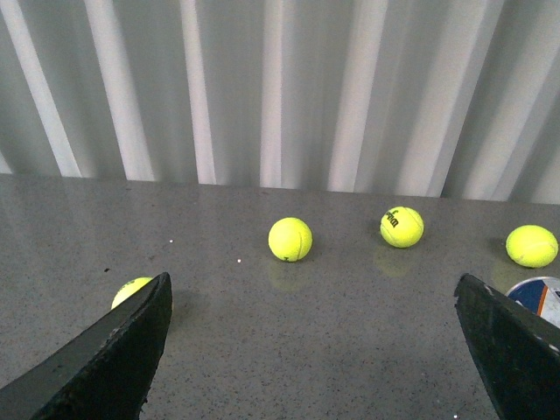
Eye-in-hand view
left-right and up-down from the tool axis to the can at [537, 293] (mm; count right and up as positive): 235, -158
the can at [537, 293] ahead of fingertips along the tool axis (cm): 16.8
